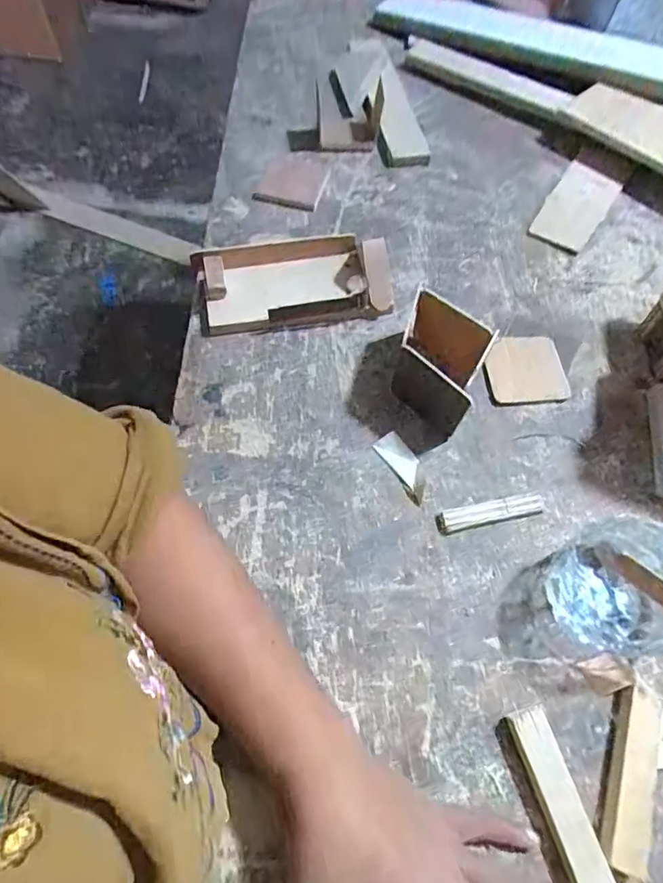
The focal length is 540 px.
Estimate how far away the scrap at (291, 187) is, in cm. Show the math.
Opposite edges: (262, 174), (324, 188)
True size ≈ 6.8 cm
Apparent size = √((324 − 262)² + (188 − 174)²) = 64 px
Distance = focal length × true size ÷ apparent size = 540 × 6.8 ÷ 64 = 57.4 cm
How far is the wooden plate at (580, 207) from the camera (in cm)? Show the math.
Opposite edges: (596, 170), (553, 245)
True size ≈ 9.4 cm
Apparent size = √((596 − 553)² + (245 − 170)²) = 86 px
Distance = focal length × true size ÷ apparent size = 540 × 9.4 ÷ 86 = 59.0 cm
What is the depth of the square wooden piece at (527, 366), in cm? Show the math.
Opposite edges: (484, 371), (564, 371)
True size ≈ 7.0 cm
Apparent size = 564 − 484 = 80 px
Distance = focal length × true size ÷ apparent size = 540 × 7.0 ÷ 80 = 47.2 cm
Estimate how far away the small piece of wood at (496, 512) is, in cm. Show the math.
Opposite edges: (437, 524), (543, 500)
True size ≈ 8.4 cm
Apparent size = √((543 − 437)² + (524 − 500)²) = 109 px
Distance = focal length × true size ÷ apparent size = 540 × 8.4 ÷ 109 = 41.6 cm
